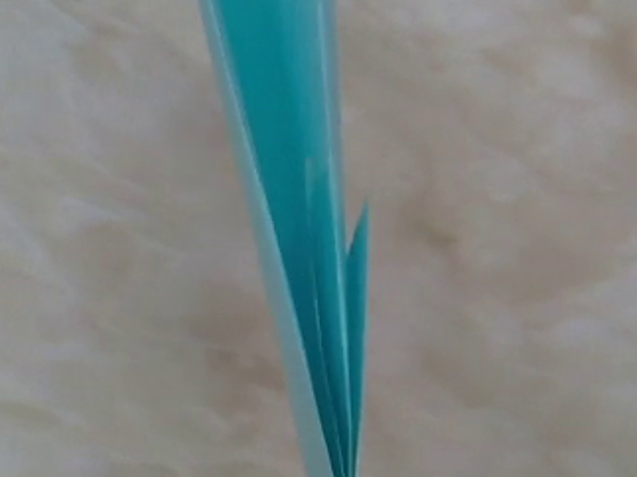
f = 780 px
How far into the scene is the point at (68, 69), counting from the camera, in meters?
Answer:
Roughly 0.260 m.
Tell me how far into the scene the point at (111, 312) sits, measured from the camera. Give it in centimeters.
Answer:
Roughly 23.3 cm.
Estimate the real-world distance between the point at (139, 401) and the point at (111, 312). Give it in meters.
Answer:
Roughly 0.028 m.
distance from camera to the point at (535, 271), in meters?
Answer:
Roughly 0.285 m.
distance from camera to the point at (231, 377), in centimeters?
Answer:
Roughly 23.6 cm.
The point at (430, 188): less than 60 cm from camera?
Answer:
Yes.
